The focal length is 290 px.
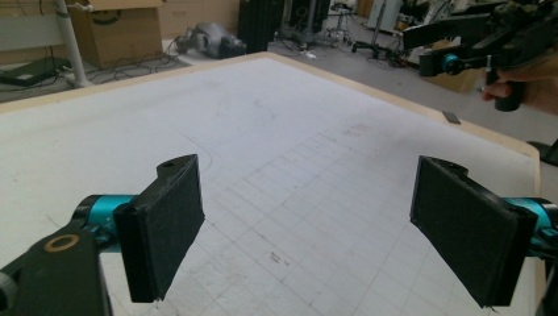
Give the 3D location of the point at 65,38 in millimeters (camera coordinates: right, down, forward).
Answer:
(-1177, -656, 1557)

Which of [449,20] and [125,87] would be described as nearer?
[449,20]

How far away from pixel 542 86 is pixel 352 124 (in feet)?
0.680

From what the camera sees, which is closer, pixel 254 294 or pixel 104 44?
pixel 254 294

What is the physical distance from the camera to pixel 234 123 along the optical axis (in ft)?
1.204

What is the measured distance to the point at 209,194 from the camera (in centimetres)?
25.7

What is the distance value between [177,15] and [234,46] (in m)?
0.775

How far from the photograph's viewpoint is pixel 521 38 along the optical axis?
0.794 ft

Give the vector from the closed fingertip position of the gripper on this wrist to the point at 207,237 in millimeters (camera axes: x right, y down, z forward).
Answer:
(-65, 53, 105)

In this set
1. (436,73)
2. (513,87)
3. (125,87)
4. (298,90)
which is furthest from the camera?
(298,90)

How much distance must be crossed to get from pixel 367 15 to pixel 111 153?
4.708 m

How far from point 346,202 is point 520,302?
144 millimetres

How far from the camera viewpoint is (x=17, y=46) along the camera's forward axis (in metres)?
1.447

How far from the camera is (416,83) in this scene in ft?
9.098

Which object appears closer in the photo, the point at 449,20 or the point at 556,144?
the point at 449,20

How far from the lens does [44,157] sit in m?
0.269

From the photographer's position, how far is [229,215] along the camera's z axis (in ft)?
0.784

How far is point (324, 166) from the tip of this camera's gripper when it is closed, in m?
0.204

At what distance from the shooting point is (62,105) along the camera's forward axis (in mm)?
349

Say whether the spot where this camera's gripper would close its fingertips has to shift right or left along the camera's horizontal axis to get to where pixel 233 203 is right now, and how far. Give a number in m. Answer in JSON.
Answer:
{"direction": "left", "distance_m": 0.050}

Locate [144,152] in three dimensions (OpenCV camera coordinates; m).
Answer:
(-0.140, -0.006, 0.296)

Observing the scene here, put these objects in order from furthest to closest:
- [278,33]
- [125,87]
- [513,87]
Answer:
[278,33], [125,87], [513,87]

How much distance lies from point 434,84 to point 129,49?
109.08 inches

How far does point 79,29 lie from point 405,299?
8.389 feet

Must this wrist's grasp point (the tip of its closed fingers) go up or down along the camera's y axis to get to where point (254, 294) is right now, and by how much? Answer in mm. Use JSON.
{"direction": "down", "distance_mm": 82}

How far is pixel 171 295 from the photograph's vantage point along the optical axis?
0.179 meters

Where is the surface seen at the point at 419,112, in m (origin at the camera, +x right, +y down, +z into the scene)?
(0.252, -0.082, 0.512)
